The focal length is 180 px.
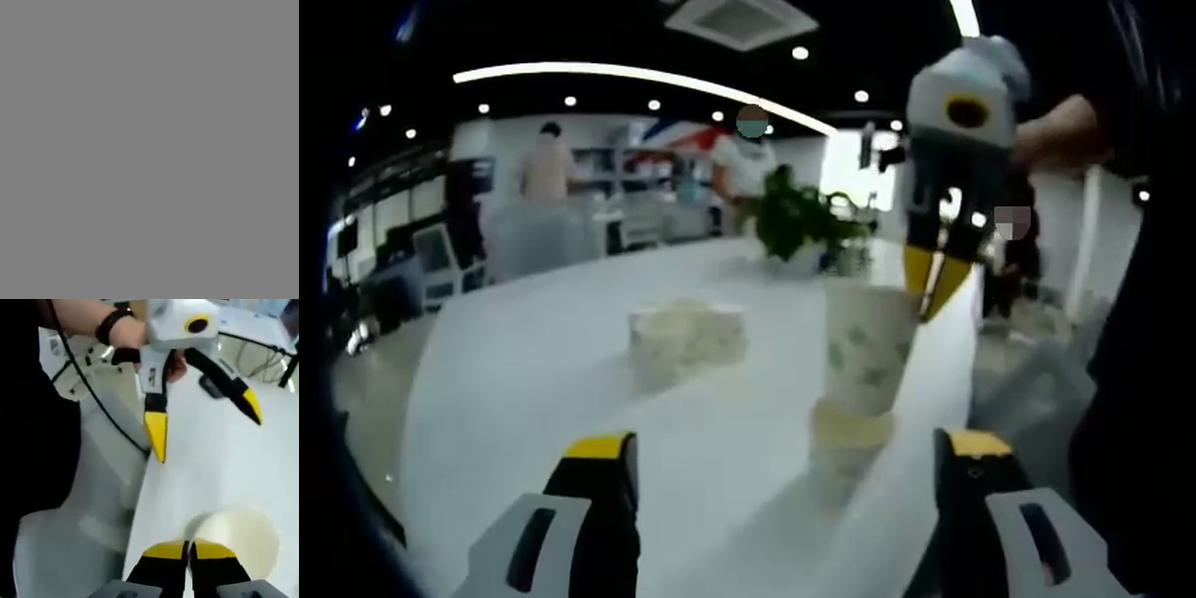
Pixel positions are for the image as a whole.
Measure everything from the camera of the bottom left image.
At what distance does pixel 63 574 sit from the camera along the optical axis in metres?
0.196

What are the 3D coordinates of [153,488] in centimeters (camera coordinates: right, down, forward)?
(0.7, 7.4, 32.5)

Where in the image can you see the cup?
[245,538]

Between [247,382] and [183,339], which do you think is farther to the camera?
[247,382]

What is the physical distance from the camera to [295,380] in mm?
1602

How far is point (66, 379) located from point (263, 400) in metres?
2.123

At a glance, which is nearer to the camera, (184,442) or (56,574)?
(56,574)

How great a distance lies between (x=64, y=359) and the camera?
181.5 centimetres

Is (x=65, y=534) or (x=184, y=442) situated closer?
(x=65, y=534)

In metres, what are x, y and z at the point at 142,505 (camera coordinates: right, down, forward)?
(-0.016, 0.103, 0.310)

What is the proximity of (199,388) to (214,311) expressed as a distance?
32.6 cm

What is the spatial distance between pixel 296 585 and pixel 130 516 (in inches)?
14.84

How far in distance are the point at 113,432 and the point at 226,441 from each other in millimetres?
236

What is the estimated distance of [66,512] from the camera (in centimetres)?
23.4

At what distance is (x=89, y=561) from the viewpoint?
0.241 meters

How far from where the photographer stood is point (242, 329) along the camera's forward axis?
1.232 ft

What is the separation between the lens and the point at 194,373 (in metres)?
0.485

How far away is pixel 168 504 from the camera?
1.003 feet
